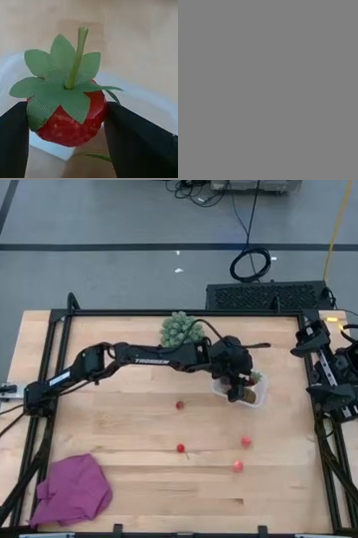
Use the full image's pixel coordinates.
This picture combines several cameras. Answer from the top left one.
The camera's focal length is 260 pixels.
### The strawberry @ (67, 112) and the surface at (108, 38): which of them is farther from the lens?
the surface at (108, 38)

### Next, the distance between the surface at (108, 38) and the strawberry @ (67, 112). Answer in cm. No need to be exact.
~17 cm

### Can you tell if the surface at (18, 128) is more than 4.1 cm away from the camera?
yes

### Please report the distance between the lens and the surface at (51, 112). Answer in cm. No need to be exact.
~10 cm

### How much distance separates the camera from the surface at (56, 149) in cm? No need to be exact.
~19 cm

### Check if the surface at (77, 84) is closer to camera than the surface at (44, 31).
yes

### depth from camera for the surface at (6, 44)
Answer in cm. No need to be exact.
~22 cm

